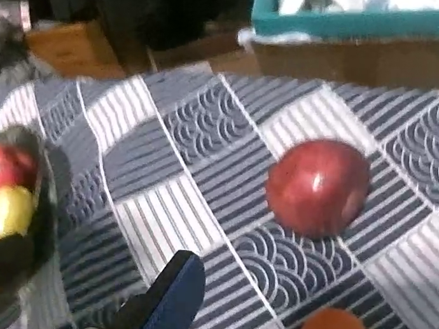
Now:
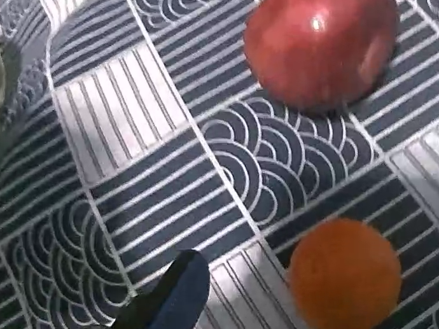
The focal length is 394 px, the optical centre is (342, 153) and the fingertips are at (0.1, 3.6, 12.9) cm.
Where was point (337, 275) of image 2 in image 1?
out of view
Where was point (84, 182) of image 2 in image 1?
[145, 278]
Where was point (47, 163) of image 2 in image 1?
[111, 260]
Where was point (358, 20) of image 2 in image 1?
[342, 182]
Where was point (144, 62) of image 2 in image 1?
[186, 190]
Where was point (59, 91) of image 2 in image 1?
[118, 206]
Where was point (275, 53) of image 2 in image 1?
[289, 202]
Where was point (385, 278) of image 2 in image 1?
out of view
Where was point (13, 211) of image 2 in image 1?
[82, 294]
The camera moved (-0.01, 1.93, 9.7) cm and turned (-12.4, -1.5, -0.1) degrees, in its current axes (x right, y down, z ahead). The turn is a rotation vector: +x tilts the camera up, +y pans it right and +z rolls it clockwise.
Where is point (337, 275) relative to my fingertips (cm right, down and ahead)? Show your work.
Same point in image 1: out of view, so can't triangulate
Depth ≈ 13.9 cm
Right of the camera ≈ -0.2 cm
Down from the camera ≈ 4.5 cm
From the fingertips = (right, down, depth) − fingertips = (-0.2, 4.5, 13.9) − (0.1, 3.6, 12.9) = (-0.3, 0.9, 1.0) cm
Between the fingers? maybe
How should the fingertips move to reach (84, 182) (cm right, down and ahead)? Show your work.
Same point in image 1: (145, 278)
Lens distortion: too large to triangulate
Depth ≈ 18.8 cm
Right of the camera ≈ -14.7 cm
Down from the camera ≈ 1.6 cm
From the fingertips = (right, down, depth) − fingertips = (-14.7, 1.6, 18.8) − (0.1, 3.6, 12.9) = (-14.8, -2.0, 5.9) cm
Between the fingers? no
